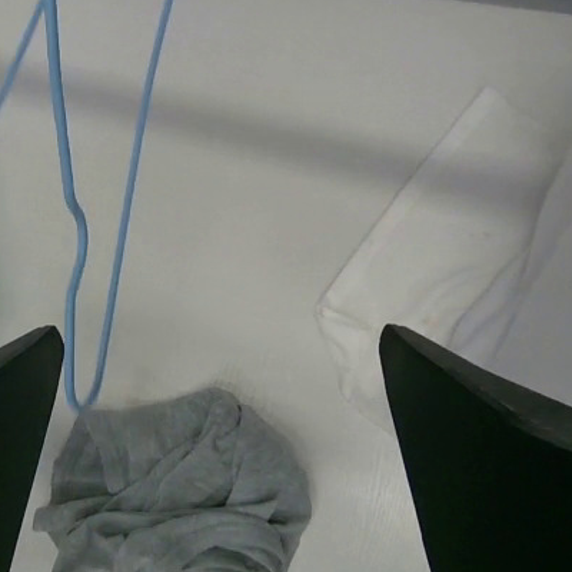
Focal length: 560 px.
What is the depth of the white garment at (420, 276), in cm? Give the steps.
Actual size: about 31.4 cm
Endpoints: (340, 387), (533, 122)
Apparent size = sqrt((533 - 340)^2 + (387 - 122)^2) = 328 px
Distance = focal length * actual size / apparent size = 560 * 31.4 / 328 = 53.6 cm
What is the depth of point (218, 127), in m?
0.585
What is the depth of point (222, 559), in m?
0.420
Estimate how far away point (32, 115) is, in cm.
62.8
